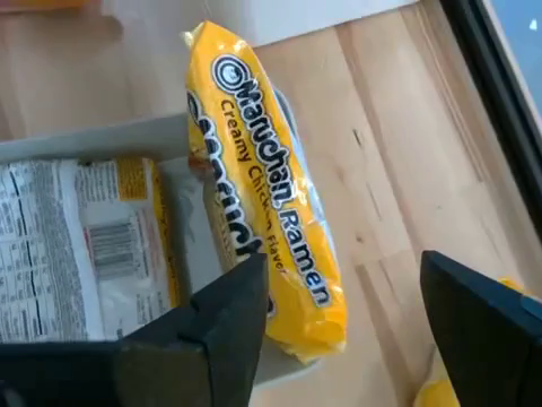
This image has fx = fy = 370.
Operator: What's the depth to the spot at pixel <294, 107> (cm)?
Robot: 26.3 centimeters
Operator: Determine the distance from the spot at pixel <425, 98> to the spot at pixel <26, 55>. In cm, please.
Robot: 28.0 centimeters
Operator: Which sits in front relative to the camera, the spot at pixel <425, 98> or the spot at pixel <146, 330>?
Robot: The spot at pixel <146, 330>
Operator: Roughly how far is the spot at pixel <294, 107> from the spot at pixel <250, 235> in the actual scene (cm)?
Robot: 14.8 centimeters
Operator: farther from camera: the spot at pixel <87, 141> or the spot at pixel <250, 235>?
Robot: The spot at pixel <87, 141>
